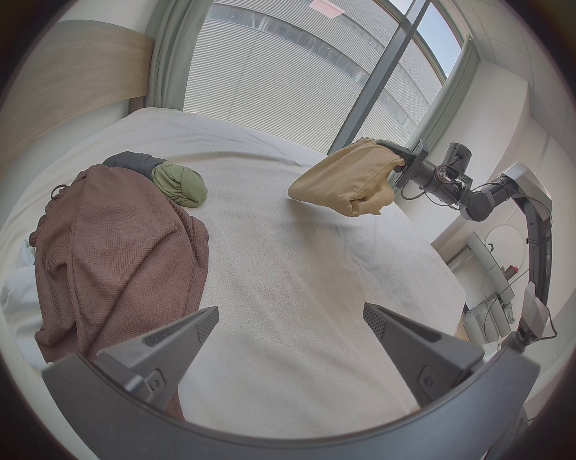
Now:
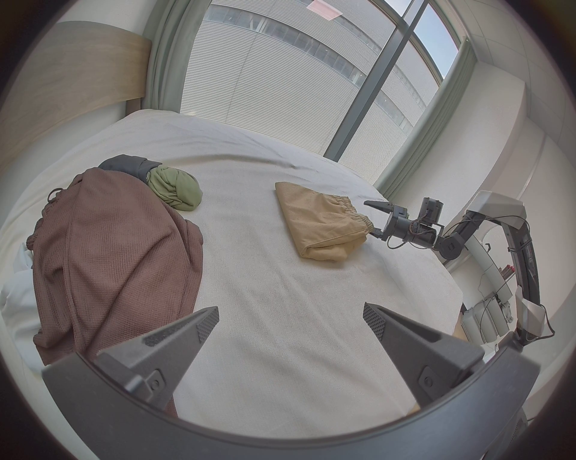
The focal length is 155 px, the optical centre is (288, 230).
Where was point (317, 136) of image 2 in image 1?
[320, 134]
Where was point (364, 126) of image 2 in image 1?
[367, 124]
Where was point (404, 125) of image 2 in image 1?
[407, 124]
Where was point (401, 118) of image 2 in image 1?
[404, 117]
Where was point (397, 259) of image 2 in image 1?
[400, 257]
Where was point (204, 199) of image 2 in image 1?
[209, 196]
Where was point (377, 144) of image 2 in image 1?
hidden
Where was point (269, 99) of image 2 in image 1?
[272, 98]
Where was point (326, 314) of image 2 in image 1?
[331, 311]
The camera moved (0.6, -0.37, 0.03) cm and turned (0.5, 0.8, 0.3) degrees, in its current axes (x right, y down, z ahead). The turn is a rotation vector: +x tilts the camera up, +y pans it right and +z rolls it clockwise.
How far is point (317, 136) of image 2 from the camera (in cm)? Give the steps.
In image 1: (320, 134)
Lens distortion: too large to triangulate
Depth by eye ≈ 127.3 cm
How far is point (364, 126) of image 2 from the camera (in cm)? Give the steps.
In image 1: (367, 124)
Lens distortion: too large to triangulate
Depth by eye ≈ 119.1 cm
